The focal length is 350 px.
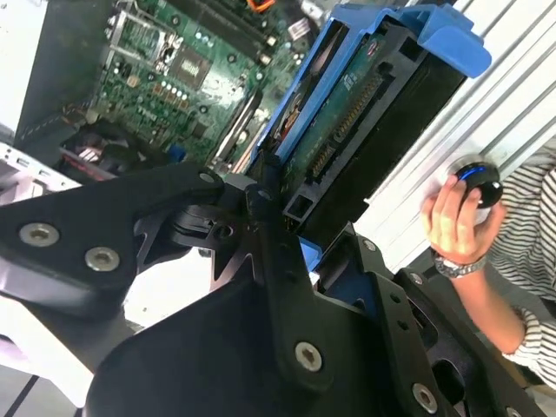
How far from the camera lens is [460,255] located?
50.4cm

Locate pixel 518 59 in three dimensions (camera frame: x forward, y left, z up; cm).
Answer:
(41.8, -29.7, 18.1)

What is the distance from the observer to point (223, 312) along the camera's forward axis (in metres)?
0.073

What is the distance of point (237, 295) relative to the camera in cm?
7.8

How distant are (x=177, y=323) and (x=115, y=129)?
0.400m

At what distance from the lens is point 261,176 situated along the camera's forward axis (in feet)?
0.455

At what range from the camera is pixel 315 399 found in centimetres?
5.9

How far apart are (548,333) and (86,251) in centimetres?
83.0

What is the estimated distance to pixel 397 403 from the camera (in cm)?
6.4

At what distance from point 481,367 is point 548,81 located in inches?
19.25

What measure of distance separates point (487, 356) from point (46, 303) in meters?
0.105

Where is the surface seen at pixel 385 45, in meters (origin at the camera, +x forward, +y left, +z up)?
(0.107, -0.034, 0.050)

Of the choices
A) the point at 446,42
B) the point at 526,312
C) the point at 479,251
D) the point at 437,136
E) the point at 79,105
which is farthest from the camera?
the point at 526,312

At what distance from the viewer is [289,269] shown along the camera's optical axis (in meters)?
0.082

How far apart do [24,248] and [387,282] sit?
0.087 m

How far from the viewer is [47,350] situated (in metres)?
0.062

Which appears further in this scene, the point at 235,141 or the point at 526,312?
the point at 526,312

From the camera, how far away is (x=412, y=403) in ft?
0.212

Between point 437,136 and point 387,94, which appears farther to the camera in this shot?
point 437,136

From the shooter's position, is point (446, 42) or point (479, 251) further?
point (479, 251)

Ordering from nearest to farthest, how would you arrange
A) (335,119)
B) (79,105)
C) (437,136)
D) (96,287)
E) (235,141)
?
(96,287), (335,119), (235,141), (79,105), (437,136)

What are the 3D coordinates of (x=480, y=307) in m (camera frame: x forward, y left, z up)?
(0.614, -0.368, -0.182)

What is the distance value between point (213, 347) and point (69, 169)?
34.2 centimetres
